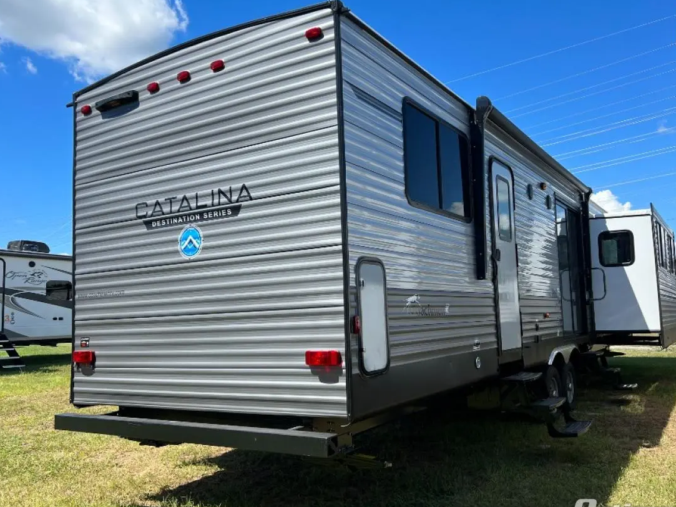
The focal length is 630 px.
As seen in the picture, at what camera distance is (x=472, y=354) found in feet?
17.0

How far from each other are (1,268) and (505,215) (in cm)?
1346

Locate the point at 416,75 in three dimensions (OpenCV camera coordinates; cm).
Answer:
(61, -138, 489)

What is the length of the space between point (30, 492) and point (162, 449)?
157 cm

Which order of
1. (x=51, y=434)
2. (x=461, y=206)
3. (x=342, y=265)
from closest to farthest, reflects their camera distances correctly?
(x=342, y=265), (x=461, y=206), (x=51, y=434)

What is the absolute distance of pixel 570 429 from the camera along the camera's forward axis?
616 cm

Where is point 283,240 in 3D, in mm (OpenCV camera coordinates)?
(-343, -85, 4020)

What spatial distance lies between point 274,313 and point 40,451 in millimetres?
3967

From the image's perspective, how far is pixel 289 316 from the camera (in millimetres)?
3952

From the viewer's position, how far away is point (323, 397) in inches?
147

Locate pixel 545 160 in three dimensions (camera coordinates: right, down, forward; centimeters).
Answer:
(258, -116, 775)

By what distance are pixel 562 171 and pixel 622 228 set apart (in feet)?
5.52

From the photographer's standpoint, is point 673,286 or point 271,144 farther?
point 673,286

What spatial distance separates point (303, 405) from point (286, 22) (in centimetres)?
244

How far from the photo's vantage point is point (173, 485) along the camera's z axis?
212 inches

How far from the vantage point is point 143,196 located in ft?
15.8

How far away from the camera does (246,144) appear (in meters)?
4.27

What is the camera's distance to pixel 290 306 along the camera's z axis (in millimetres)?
3949

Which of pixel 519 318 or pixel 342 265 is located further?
pixel 519 318

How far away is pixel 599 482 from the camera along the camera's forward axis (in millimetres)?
5043

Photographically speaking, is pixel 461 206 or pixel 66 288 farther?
pixel 66 288

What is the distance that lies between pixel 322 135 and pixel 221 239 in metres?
1.03

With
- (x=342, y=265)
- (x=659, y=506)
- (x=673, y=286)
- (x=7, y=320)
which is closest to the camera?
(x=342, y=265)
